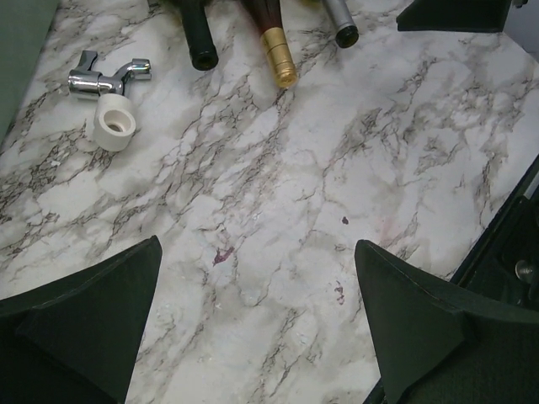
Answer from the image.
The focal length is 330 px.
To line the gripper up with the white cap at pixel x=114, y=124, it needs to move 14.8 centimeters left.
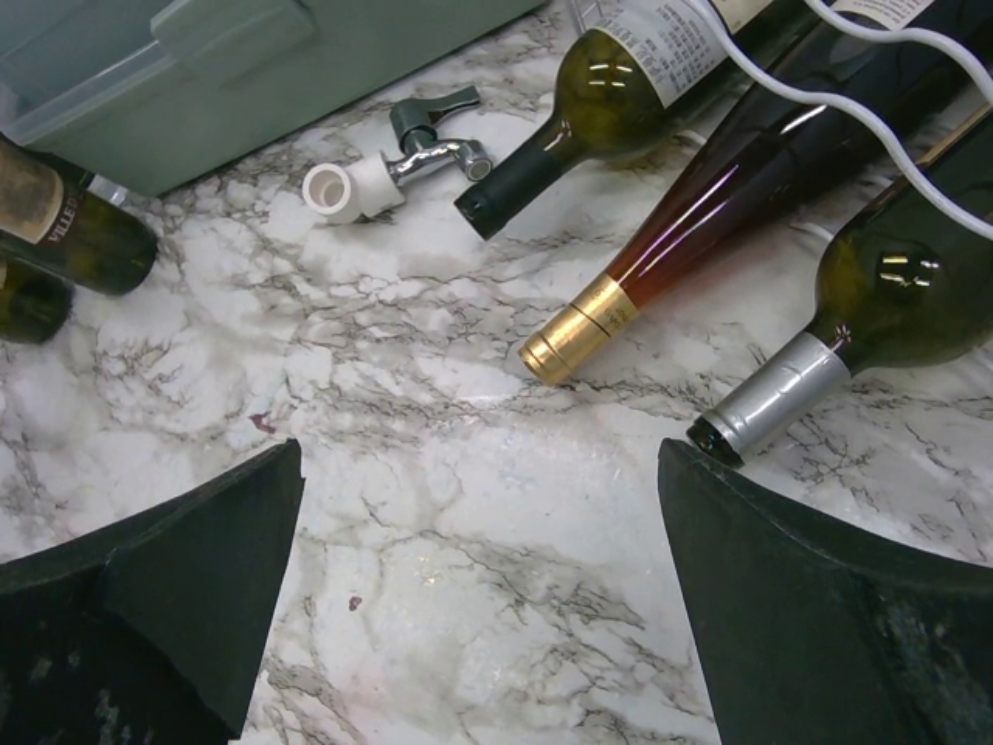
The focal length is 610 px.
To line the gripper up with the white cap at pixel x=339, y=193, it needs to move 10.2 centimeters left.
